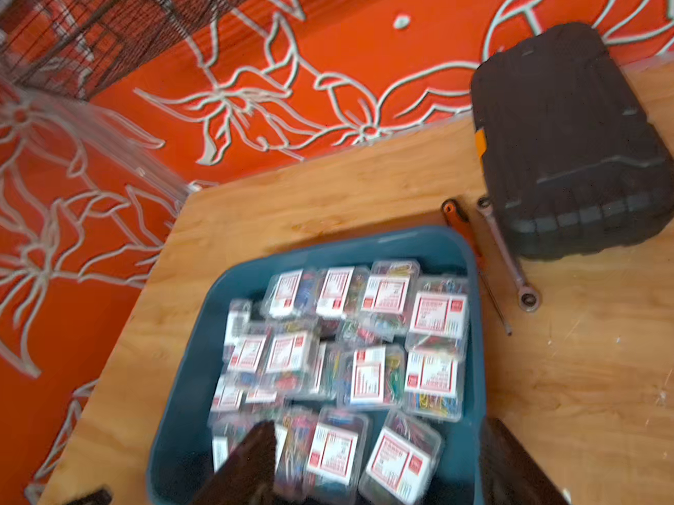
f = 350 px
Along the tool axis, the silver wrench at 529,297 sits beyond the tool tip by 0.213 metres.
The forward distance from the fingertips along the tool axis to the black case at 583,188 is 0.213 metres.
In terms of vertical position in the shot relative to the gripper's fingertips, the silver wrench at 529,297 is further up.
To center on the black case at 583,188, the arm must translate right.
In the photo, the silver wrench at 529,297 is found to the right of the gripper.
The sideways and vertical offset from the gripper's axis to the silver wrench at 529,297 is 0.141 metres to the right and 0.104 metres down.
